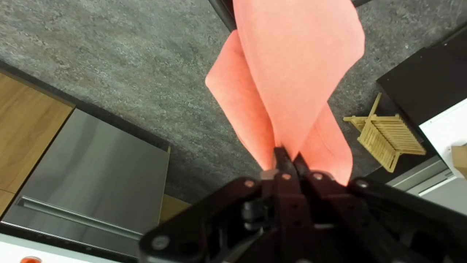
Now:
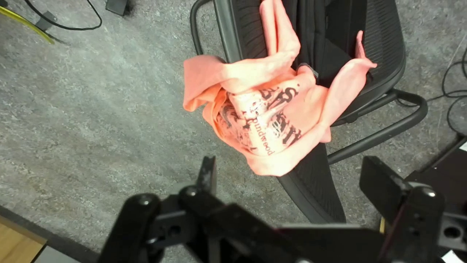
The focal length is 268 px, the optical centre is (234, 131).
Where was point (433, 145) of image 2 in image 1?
[451, 19]
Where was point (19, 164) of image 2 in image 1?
[33, 36]
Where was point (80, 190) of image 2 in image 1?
[93, 62]
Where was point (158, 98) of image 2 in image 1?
out of view
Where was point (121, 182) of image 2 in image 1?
[129, 55]
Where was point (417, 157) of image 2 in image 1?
[430, 33]
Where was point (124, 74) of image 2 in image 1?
out of view
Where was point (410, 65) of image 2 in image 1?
out of view
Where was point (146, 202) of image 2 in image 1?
on the gripper
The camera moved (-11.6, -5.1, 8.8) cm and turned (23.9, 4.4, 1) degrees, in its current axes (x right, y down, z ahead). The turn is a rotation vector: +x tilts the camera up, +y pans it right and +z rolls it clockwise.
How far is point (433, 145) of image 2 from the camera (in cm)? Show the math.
Same point in image 1: (451, 19)
Lens distortion: small
Without the rotation = (451, 19) rotated by (-23.9, -4.4, -1) degrees = (403, 136)
Disparity in x = 403 - 433 = -30 px
Pixels from centre = 403 - 234 = 169 px
Depth = (focal length * move right - pixels from centre * move ahead) / disparity = (268 * (-11.6) - 169 * 8.8) / (-30) = (-3108.8 - 1487.2) / (-30) = -4596 / (-30) = 153.2 cm
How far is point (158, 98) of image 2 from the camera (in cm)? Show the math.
Same point in image 1: out of view, so can't triangulate
Depth by eye ≈ 130.0 cm
